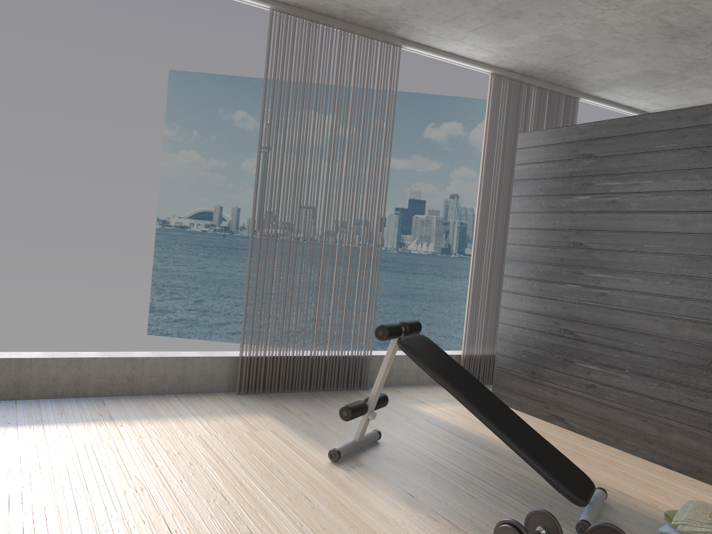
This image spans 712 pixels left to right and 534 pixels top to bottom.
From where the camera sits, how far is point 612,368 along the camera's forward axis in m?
4.01

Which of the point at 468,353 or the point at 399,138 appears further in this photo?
the point at 399,138

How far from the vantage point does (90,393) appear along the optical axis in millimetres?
3972

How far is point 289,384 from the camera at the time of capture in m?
4.58

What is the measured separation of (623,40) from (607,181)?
3.57ft

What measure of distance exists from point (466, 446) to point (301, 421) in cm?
103

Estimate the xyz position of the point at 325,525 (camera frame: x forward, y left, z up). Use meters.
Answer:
(2.49, 0.12, -1.04)

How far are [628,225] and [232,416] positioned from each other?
110 inches

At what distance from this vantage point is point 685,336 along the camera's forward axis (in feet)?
11.8

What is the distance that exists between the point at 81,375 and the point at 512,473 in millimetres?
2705

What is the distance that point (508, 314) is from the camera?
4855 mm

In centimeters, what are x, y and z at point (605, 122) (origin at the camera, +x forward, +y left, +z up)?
(418, -169, 98)

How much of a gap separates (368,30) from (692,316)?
2.97 metres

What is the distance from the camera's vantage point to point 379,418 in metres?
4.13

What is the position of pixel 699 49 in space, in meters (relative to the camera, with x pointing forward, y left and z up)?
(4.42, -2.46, 1.56)

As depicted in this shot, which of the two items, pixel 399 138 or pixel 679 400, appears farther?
pixel 399 138

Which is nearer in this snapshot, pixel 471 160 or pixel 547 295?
pixel 547 295

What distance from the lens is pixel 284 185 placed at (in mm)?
4437

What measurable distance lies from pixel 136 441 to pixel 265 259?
161 cm

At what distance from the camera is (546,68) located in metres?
5.17

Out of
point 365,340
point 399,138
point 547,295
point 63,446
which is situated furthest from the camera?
point 399,138

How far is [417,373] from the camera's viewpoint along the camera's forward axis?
525 cm

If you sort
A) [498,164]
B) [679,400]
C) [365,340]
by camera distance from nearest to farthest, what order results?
[679,400] < [365,340] < [498,164]
